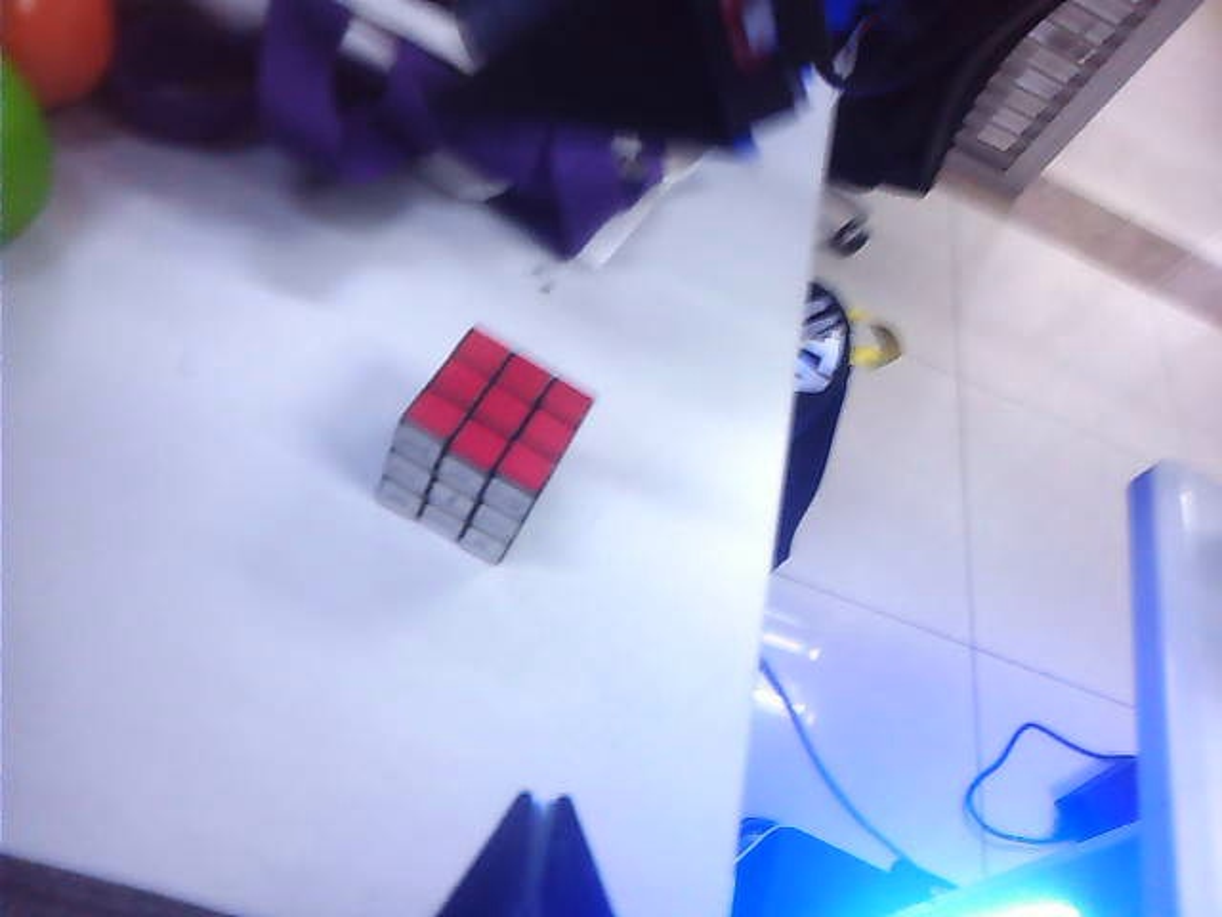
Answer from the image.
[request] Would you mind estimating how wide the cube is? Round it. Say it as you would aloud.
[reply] six centimetres
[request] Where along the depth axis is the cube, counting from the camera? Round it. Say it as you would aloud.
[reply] thirty-two centimetres
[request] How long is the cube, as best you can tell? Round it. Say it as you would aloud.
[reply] eight centimetres
